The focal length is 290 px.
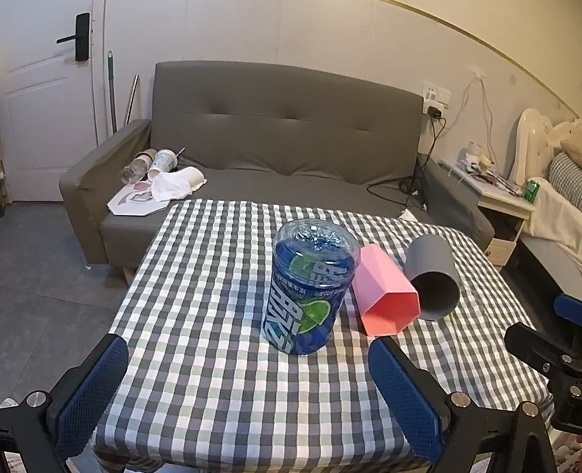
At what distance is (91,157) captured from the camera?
0.769 m

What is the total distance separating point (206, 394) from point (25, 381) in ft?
2.696

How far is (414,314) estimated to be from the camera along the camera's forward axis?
28.1 centimetres

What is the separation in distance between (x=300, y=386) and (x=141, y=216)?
74.2 cm

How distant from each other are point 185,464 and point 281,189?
0.948 metres

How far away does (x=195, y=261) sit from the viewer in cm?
34.2

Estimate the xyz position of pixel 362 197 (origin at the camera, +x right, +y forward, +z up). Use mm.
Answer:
(276, 1092, 148)

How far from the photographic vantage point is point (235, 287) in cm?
31.8

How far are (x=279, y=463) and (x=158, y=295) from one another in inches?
8.16

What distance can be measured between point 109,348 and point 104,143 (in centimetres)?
106.5

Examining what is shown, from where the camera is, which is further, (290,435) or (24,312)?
(24,312)

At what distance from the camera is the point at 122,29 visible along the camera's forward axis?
0.899 metres

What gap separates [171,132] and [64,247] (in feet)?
2.342

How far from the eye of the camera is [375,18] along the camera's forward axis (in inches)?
38.92

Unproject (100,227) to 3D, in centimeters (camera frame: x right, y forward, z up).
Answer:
(-56.8, 74.8, 3.6)

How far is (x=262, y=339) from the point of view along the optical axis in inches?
10.36

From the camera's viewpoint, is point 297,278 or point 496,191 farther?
point 496,191

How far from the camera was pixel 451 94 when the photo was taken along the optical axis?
1174mm

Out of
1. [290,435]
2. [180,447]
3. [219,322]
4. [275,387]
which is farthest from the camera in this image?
[219,322]

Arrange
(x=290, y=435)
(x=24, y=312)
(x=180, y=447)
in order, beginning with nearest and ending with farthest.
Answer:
1. (x=180, y=447)
2. (x=290, y=435)
3. (x=24, y=312)

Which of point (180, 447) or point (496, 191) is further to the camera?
point (496, 191)

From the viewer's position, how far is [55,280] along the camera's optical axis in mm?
865

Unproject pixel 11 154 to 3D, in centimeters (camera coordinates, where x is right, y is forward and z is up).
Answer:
(-162.6, 109.1, 53.7)
